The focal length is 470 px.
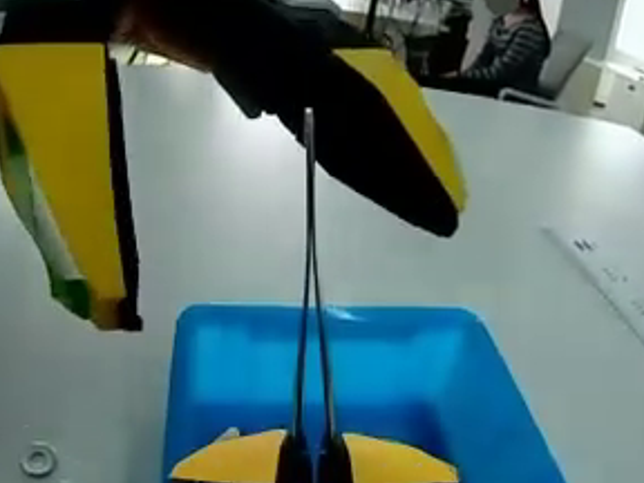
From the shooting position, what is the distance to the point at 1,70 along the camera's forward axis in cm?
7.3

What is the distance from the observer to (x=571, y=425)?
0.20 meters

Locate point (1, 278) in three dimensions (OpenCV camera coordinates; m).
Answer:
(-0.187, 0.023, 0.230)

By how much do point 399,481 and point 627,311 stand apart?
29.2cm

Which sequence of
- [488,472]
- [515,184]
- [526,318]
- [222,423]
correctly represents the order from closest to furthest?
[488,472], [222,423], [526,318], [515,184]

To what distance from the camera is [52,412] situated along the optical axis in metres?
0.17

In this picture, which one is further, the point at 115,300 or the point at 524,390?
the point at 524,390

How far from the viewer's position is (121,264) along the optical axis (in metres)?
0.07

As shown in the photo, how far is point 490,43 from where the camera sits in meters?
1.98

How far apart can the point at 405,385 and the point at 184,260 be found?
15.0cm

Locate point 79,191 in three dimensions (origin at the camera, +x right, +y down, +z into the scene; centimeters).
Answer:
(-4.0, -0.8, 7.1)

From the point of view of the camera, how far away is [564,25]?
3349 millimetres

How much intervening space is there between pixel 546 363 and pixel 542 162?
14.51 inches

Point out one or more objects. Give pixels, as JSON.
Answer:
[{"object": "tweezers", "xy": [327, 374]}]

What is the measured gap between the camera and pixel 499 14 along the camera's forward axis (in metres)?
1.88

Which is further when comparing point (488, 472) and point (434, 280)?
point (434, 280)

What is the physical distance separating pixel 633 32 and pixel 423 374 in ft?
17.40

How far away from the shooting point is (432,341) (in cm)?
19.3
